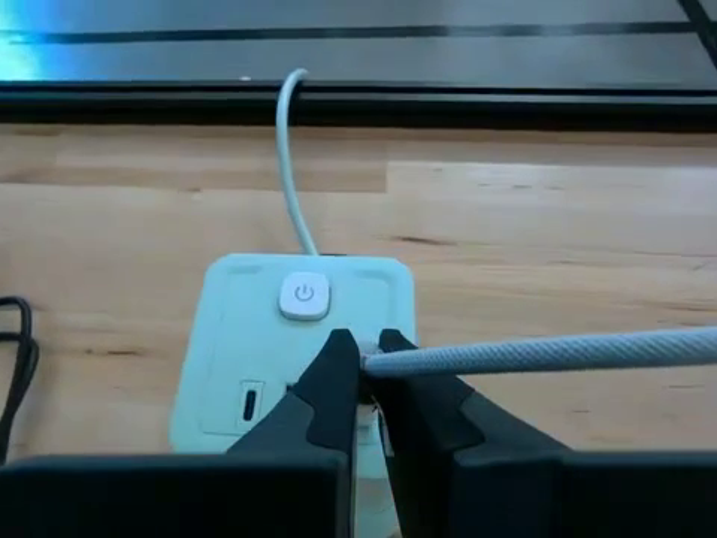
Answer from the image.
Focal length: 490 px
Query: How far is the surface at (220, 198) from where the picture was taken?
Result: 10.9 in from the camera.
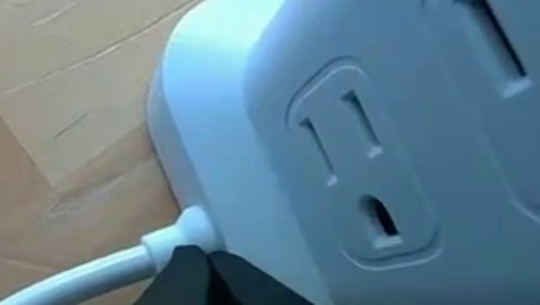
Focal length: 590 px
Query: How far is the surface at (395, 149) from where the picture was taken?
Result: 3.3 in from the camera.
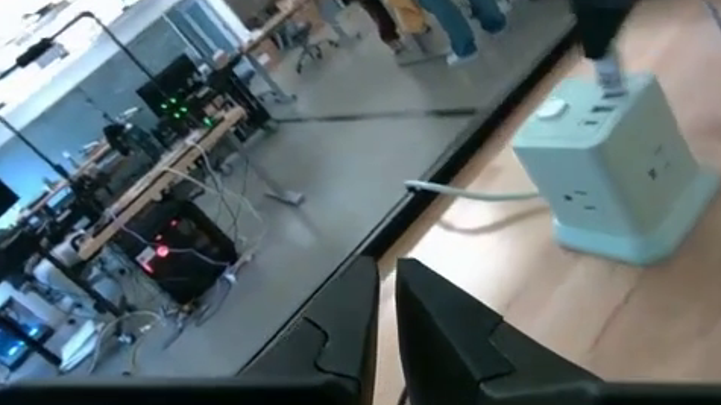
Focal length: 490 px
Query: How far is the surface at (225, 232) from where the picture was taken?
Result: 128.4 in from the camera.
